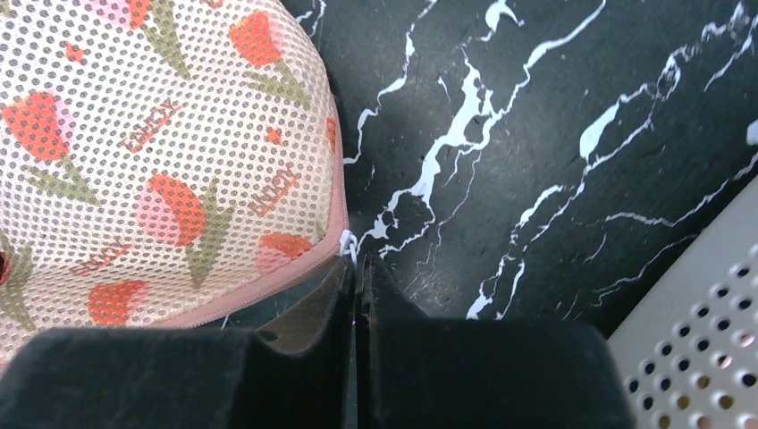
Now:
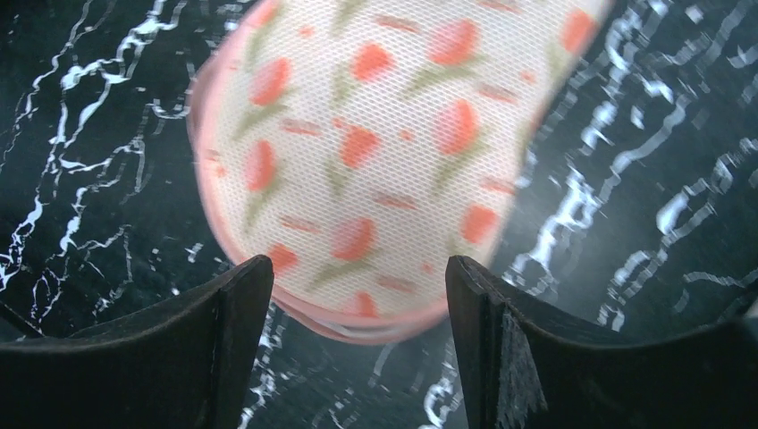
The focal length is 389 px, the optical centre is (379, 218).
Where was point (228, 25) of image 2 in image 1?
out of view
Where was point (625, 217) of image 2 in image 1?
[536, 136]
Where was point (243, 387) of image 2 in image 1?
on the gripper
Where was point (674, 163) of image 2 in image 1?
[608, 56]
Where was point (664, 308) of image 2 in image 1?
[576, 256]
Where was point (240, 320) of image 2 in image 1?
on the gripper
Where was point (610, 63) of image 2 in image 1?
out of view
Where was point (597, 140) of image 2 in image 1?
[504, 20]
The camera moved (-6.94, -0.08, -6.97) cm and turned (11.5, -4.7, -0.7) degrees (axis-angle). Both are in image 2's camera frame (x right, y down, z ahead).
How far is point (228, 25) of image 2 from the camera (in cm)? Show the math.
Same point in image 1: out of view, so can't triangulate
Estimated depth: about 26.8 cm
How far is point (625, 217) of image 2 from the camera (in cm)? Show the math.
Same point in image 1: (536, 136)
Lens distortion: small
Without the rotation = (536, 136) rotated by (-11.5, 4.7, 0.7) degrees = (571, 216)
Parallax in x = 571 - 625 = -54 px
Pixels from centre = 571 - 379 = 192 px
Depth = (focal length * move right - pixels from centre * move ahead) / parallax = (389 * (-6.94) - 192 * (-6.97)) / (-54) = (-2699.66 - (-1338.24)) / (-54) = -1361.42 / (-54) = 25.2 cm
